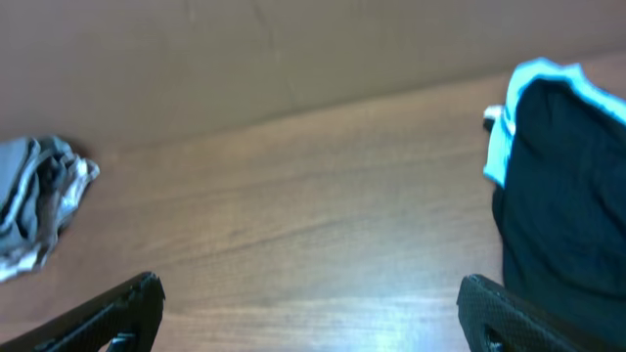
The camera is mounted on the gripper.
From the camera, how far is the spot at pixel x=464, y=168?
48.3 cm
Please tell me the depth of the spot at pixel x=296, y=20 as seen from the camera.
50.3 cm
the spot at pixel x=103, y=174 or the spot at pixel x=274, y=262 nearer to camera
the spot at pixel x=274, y=262
Estimate depth: the spot at pixel x=308, y=185.
53.9 cm
What's the additional depth of the spot at pixel x=296, y=59 compared with the spot at pixel x=336, y=237?
9.0 cm
